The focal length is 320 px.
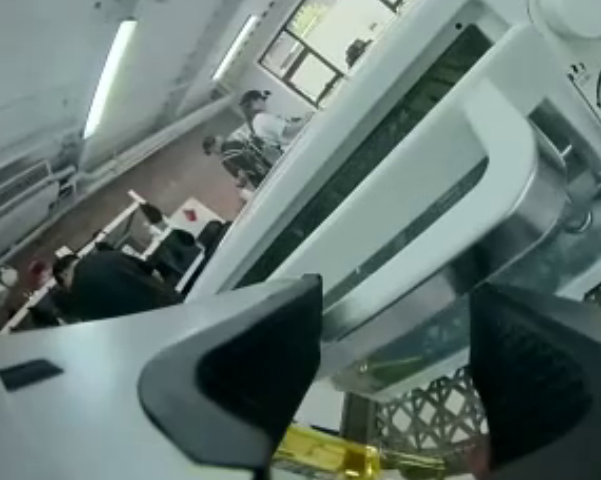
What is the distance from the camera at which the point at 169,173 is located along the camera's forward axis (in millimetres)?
4334

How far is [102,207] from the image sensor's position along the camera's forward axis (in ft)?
12.06

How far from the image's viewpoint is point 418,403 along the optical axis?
0.38m

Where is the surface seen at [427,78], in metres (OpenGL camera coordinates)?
(0.063, 0.081, -0.139)

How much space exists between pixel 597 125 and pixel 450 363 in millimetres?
268

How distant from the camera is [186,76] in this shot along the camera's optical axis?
4184mm

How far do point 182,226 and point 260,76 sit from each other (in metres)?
2.42

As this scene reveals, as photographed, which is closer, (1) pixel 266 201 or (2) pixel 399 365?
(1) pixel 266 201

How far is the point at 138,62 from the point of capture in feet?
10.38

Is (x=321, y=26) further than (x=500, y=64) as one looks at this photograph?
Yes

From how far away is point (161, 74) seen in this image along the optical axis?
3.79 meters

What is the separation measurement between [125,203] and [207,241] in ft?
4.07

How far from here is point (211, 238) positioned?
352.7 centimetres

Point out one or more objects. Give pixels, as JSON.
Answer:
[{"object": "handle", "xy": [502, 180]}]

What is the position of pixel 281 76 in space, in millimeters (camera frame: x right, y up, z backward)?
(-371, 2296, -4258)

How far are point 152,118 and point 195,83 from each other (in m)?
0.83

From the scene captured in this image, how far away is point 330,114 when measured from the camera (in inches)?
6.22

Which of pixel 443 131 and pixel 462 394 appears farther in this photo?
pixel 462 394
